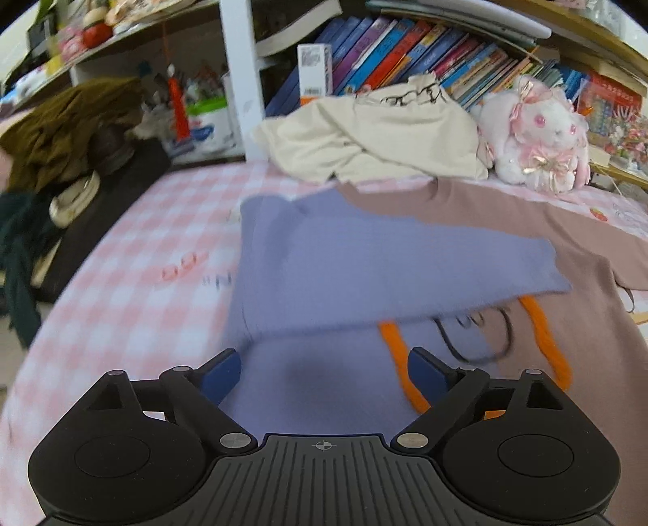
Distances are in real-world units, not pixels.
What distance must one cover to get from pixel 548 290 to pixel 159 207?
1.587 ft

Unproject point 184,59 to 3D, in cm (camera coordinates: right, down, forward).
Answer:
(-34.1, -53.2, 53.4)

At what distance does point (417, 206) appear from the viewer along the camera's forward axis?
1.054 feet

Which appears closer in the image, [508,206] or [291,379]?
[291,379]

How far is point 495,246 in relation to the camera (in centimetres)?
26.0

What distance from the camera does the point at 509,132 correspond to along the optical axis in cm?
34.3

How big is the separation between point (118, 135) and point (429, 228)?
48.8 centimetres

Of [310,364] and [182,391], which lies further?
[310,364]

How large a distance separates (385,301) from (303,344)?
70 millimetres

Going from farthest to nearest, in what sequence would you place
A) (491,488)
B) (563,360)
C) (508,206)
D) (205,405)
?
(508,206), (563,360), (205,405), (491,488)

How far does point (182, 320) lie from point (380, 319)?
0.162m

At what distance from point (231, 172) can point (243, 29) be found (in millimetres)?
231

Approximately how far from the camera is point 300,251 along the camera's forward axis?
26.9 cm

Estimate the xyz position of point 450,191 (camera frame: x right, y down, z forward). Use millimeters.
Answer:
(154, -106, 338)

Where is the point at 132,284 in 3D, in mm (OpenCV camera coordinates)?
(-201, 7, 270)

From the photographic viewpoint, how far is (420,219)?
0.304 meters

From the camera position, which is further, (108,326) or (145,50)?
(145,50)

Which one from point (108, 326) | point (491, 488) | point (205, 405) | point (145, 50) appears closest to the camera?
point (491, 488)

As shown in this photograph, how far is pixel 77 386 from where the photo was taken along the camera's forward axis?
182mm

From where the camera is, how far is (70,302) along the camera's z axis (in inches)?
10.03

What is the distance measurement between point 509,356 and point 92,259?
46.2 cm

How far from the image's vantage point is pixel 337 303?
22.6cm

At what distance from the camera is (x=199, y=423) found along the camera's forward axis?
6.5 cm
